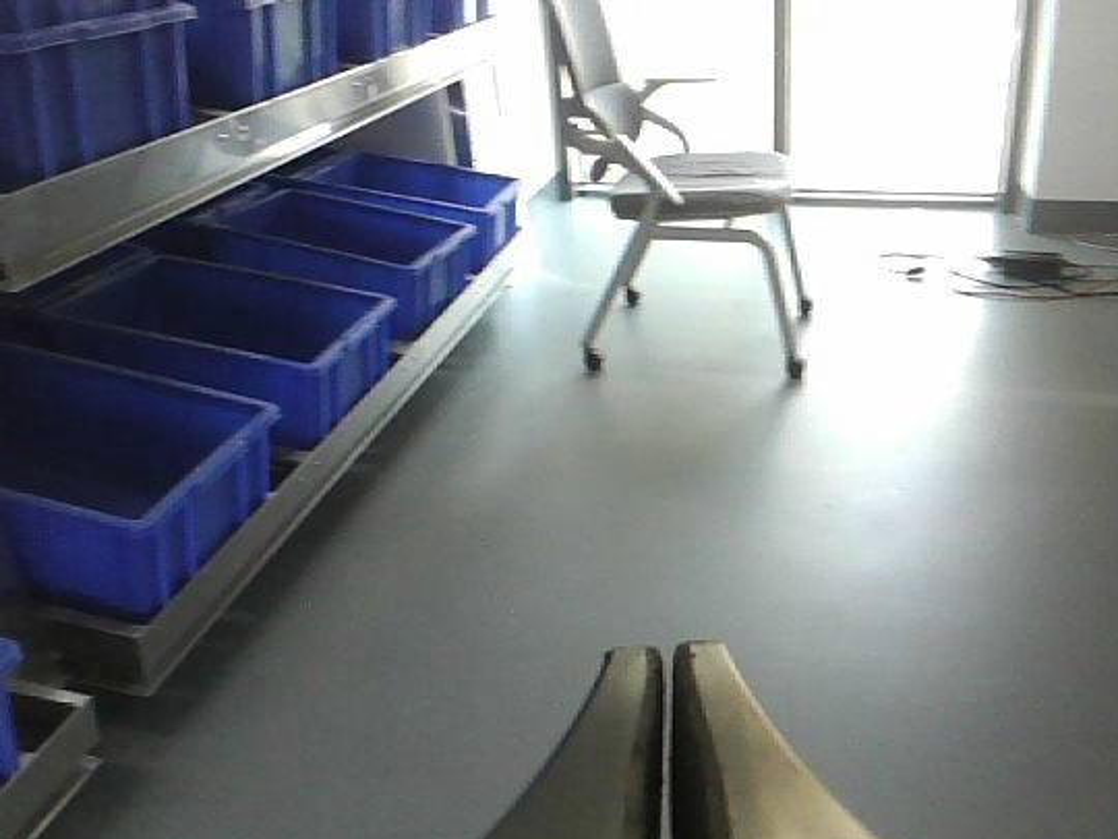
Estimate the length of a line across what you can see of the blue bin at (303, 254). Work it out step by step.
Actual size ~ 54.0 cm
Edge pixels: (208, 234), (459, 287)
Apparent size = sqrt((459 - 208)**2 + (287 - 234)**2) = 257 px
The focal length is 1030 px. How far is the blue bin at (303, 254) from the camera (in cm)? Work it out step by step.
Distance from the camera = focal length * actual size / apparent size = 1030 * 54.0 / 257 = 216.4 cm
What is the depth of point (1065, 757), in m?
1.375
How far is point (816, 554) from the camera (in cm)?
182.3
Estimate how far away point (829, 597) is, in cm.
171.0
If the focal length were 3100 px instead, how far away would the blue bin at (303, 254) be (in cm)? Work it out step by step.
Distance from the camera = focal length * actual size / apparent size = 3100 * 54.0 / 257 = 651.4 cm
